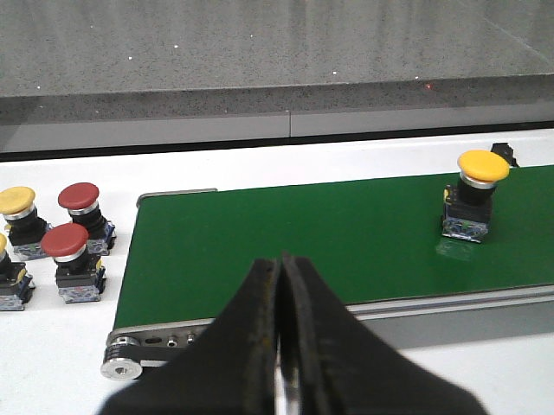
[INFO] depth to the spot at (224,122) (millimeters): 591
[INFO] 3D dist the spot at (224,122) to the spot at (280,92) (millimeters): 90
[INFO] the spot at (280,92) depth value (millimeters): 564
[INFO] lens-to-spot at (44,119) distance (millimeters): 562
